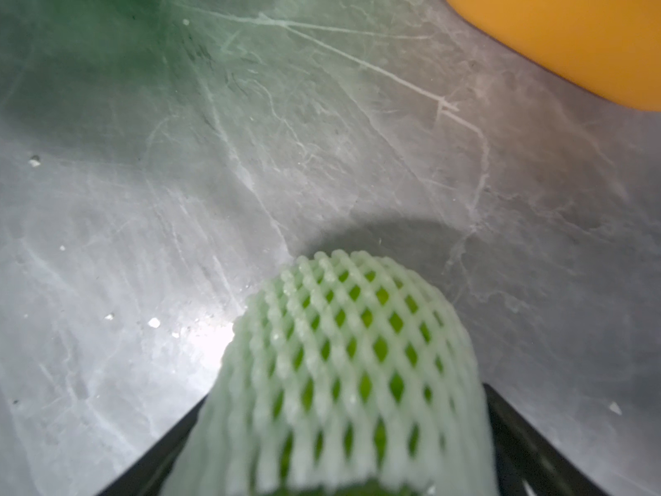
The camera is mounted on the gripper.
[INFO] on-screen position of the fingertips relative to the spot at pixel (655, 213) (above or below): below
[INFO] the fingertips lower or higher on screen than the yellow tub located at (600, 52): lower
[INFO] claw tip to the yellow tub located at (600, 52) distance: 0.14 m
